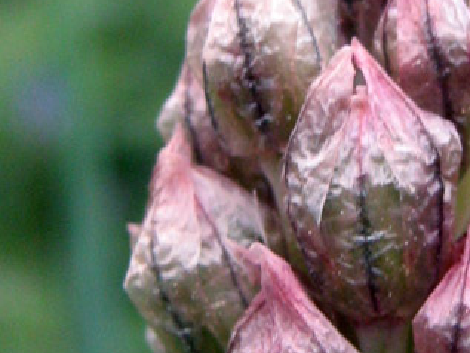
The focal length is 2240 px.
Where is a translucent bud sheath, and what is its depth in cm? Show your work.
Pixel: (368, 190)
Opposite edges: (356, 42), (380, 321)
Span in pixels = sqrt((380 - 356)^2 + (321 - 42)^2) = 280 px
True span: about 1.2 cm
Depth = focal length * true span / span in pixels = 2240 * 1.2 / 280 = 9.6 cm
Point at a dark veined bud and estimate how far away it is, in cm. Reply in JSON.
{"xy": [193, 266], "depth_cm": 9.6}
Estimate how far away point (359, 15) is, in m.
0.10
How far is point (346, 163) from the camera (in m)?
0.09
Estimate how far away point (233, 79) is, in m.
0.10
